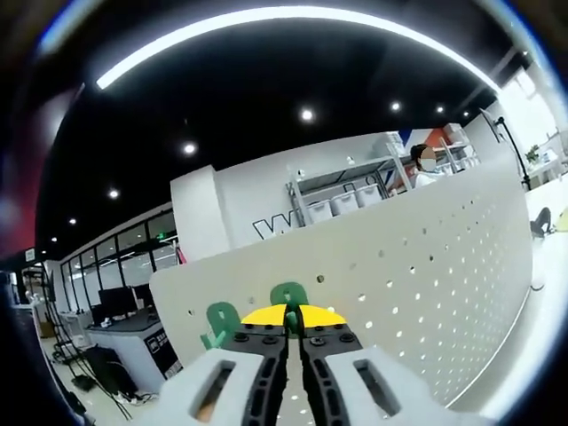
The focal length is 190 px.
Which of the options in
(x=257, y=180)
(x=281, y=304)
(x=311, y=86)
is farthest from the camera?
(x=257, y=180)

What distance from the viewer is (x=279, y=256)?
128 millimetres

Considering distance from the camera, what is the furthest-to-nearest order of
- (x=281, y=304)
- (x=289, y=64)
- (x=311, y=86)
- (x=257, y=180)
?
(x=257, y=180) → (x=311, y=86) → (x=289, y=64) → (x=281, y=304)

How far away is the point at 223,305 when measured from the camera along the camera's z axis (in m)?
0.120

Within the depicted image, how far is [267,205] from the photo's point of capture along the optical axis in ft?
8.774

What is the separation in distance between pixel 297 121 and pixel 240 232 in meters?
1.890

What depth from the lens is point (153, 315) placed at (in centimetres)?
134.9

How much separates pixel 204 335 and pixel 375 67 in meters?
3.081

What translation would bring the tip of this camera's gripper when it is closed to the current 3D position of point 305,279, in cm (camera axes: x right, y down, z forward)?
(1.4, -0.7, 0.1)

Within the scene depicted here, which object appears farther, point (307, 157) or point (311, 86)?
point (307, 157)

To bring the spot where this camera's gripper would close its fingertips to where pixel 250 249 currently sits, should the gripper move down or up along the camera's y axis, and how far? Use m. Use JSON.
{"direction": "up", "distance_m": 0.028}

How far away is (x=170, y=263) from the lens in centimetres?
285.5

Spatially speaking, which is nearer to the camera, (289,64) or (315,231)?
(315,231)

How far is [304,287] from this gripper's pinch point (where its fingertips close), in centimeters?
1.4

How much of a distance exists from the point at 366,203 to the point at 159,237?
3.547 m

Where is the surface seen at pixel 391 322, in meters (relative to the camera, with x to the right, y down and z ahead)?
(0.085, 0.087, 0.120)

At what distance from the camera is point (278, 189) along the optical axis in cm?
273.3

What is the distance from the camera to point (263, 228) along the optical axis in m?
2.604

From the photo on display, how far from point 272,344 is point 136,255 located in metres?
4.208

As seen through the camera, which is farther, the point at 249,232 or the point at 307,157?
the point at 307,157

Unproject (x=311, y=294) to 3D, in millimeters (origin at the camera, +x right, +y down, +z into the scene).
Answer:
(16, 54, 124)

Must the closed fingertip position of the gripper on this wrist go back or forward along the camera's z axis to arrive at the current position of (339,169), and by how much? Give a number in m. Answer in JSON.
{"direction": "forward", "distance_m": 2.096}

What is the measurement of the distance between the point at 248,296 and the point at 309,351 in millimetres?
73

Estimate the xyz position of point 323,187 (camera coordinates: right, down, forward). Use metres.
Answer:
(0.509, -0.434, 2.697)

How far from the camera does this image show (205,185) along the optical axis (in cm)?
240.7

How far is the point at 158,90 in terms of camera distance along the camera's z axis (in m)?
1.364

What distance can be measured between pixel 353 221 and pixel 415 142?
4250mm
